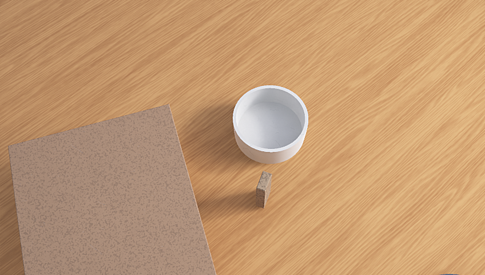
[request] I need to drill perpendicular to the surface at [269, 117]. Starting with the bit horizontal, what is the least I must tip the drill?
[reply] 90°
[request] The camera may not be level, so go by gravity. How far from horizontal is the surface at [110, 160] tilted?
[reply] 0°
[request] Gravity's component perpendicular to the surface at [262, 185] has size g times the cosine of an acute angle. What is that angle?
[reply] 0°
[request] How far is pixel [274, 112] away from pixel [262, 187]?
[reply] 127 mm
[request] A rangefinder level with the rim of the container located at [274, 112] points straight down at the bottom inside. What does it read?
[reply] 30 mm
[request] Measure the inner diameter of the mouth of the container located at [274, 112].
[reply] 78 mm
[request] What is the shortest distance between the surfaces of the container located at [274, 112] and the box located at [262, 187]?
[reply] 31 mm
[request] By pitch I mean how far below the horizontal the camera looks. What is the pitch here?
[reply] 64°
